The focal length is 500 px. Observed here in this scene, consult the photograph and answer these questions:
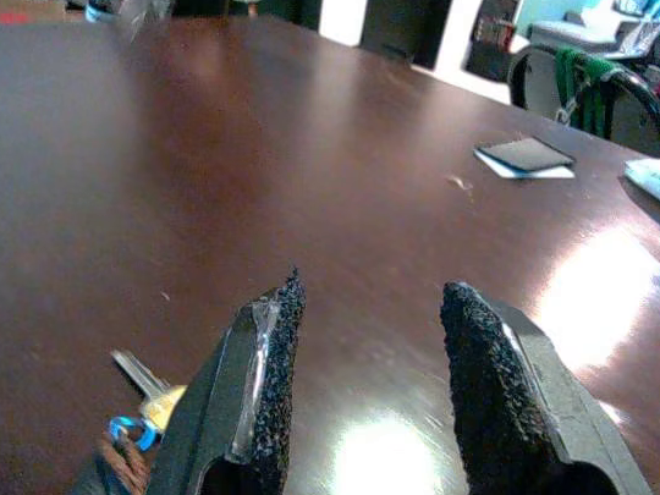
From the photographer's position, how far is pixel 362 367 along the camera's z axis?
0.217m

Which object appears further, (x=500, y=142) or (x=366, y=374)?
(x=500, y=142)

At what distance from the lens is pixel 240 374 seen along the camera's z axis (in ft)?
0.259

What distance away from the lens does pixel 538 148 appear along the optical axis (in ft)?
1.657

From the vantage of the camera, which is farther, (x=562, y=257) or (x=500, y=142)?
(x=500, y=142)

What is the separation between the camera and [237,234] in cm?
30.1

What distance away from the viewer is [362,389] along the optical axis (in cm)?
20.6

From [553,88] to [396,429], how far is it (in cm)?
89.3

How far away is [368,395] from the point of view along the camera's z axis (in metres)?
0.203

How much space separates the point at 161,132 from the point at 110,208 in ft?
0.433

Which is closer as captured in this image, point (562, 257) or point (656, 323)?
point (656, 323)

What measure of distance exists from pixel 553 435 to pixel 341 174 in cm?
34.1

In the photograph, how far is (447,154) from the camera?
1.533 ft

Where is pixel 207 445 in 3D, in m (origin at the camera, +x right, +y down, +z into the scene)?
(-0.017, 0.027, 0.069)

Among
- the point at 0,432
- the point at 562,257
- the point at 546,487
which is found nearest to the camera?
the point at 546,487

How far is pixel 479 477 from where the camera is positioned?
0.086 m

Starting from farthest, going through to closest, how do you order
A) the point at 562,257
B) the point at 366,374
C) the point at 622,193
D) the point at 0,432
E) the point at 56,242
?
the point at 622,193, the point at 562,257, the point at 56,242, the point at 366,374, the point at 0,432

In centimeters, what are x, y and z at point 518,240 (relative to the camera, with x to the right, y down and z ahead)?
(13.1, -0.5, 34.4)

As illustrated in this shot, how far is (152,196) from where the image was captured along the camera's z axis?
1.067 feet

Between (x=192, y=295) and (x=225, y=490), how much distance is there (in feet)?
0.595

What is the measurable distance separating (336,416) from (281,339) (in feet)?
0.368

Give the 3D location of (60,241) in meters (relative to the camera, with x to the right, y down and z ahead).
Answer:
(-0.146, -0.003, 0.267)

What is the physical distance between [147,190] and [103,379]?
0.170 meters
